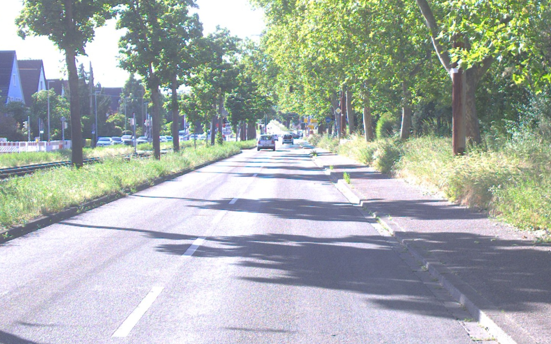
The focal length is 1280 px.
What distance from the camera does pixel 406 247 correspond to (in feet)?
54.4

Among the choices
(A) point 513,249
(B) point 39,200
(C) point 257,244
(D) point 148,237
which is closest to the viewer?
(A) point 513,249

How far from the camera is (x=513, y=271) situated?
1279 centimetres

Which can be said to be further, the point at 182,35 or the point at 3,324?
the point at 182,35

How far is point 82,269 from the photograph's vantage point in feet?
45.9

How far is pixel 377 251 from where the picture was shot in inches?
630

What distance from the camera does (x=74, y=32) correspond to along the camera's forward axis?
108 feet

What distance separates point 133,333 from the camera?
9600 millimetres

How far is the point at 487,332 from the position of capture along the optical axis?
385 inches

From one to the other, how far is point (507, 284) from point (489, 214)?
917 centimetres

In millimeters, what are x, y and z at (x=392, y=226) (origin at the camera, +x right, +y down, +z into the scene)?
(1809, 834, 19777)

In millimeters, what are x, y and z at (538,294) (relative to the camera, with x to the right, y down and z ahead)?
(2276, 1053, 11041)

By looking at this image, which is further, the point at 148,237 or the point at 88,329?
the point at 148,237

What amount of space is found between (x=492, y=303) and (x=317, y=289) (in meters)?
2.13

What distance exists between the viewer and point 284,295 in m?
11.6

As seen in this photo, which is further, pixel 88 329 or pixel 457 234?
pixel 457 234

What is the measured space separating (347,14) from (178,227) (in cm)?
2087

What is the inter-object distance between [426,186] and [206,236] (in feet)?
43.1

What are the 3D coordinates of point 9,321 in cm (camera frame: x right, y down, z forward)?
(-214, 119, 1035)

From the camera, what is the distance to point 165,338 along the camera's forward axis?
9449mm

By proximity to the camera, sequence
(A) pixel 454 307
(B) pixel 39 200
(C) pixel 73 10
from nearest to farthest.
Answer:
1. (A) pixel 454 307
2. (B) pixel 39 200
3. (C) pixel 73 10

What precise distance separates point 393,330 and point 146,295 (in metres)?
2.88

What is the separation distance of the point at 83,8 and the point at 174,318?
948 inches
